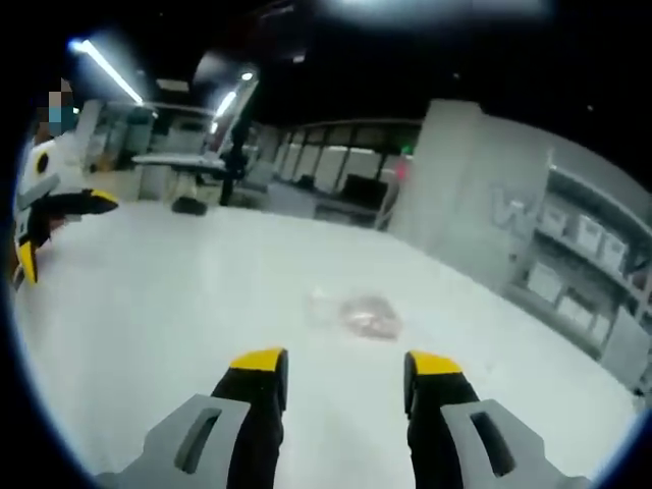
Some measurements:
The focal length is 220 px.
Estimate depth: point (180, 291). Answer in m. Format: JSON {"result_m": 0.19}
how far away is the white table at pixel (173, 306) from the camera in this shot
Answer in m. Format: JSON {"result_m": 0.17}
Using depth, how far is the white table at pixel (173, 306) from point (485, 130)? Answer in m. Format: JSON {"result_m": 3.34}
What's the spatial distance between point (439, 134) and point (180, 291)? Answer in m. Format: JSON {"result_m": 3.24}
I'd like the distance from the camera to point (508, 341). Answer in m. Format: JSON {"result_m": 0.33}
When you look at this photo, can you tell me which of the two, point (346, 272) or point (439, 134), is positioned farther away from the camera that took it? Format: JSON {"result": "point (439, 134)"}
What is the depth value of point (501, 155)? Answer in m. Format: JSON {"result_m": 1.99}
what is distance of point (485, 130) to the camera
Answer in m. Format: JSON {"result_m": 2.08}
